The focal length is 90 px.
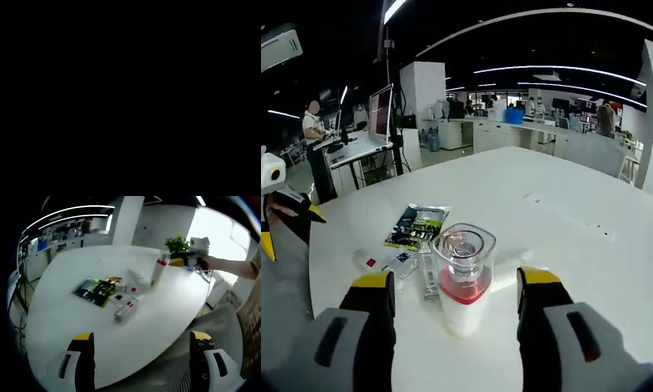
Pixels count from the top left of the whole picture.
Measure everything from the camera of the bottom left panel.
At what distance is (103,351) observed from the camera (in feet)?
0.503

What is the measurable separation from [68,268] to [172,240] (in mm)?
1082

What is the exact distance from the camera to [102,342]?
0.168m

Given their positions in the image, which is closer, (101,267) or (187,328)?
(187,328)

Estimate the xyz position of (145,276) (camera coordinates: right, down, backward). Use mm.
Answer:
(37, -104, -446)

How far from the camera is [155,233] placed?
7.487ft

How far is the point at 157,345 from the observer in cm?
19.5

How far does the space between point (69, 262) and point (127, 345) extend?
0.622 m

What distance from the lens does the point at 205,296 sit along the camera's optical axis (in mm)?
467

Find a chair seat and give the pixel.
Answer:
[171,375]

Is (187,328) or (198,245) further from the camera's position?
(187,328)

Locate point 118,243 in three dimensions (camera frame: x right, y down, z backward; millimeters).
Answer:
(-659, -1709, -2368)

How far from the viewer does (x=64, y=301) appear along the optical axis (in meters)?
0.214

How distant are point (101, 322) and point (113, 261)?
433mm

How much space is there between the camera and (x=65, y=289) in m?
0.251

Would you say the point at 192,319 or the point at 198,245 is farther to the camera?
the point at 192,319

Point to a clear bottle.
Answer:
(126, 308)

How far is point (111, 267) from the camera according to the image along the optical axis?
1.475 ft

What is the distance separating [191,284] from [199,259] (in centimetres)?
35.3

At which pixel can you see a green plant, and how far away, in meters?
(178, 243), 0.801 meters
